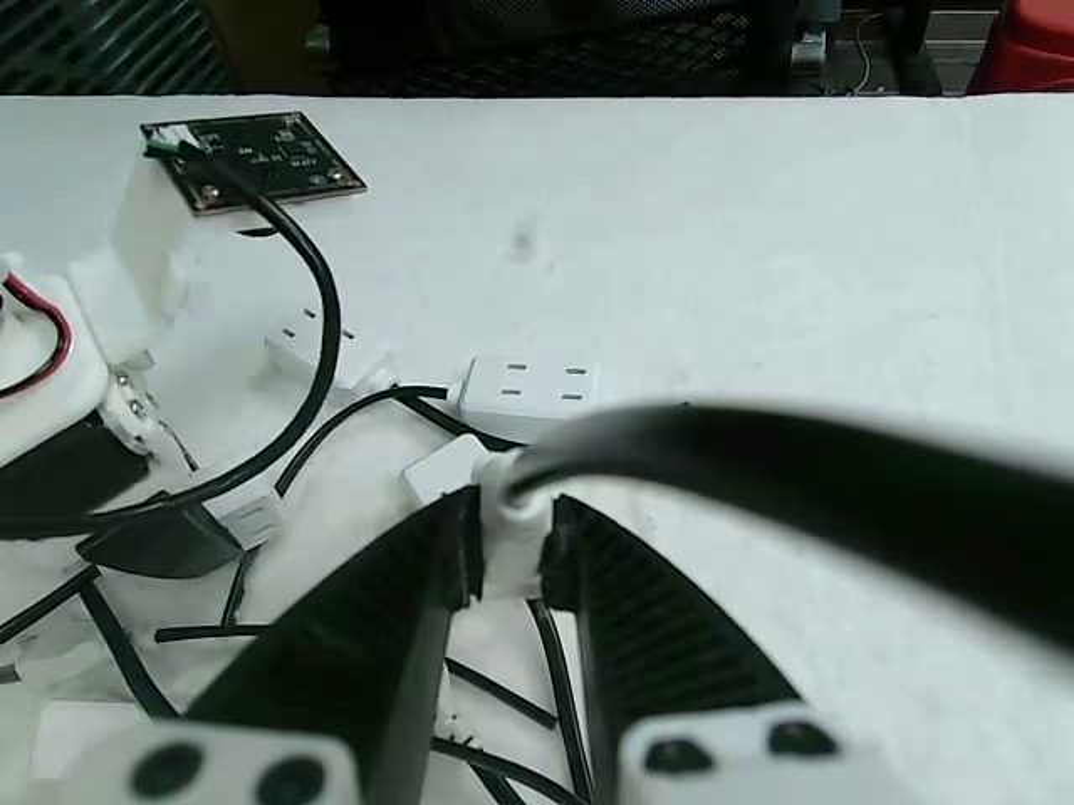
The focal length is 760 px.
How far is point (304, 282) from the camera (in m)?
0.35
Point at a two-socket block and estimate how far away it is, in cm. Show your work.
Pixel: (529, 386)
Opposite edges: (457, 398), (594, 402)
Span in pixels = sqrt((594 - 457)^2 + (402 - 398)^2) = 137 px
True span ≈ 5.0 cm
Distance from the camera = focal length * true span / span in pixels = 760 * 5.0 / 137 = 27.7 cm
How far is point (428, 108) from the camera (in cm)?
43.9
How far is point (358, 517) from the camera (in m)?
0.27
